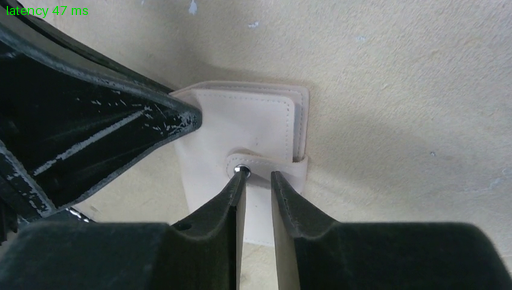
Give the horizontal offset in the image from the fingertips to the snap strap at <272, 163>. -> Right 0.008 m
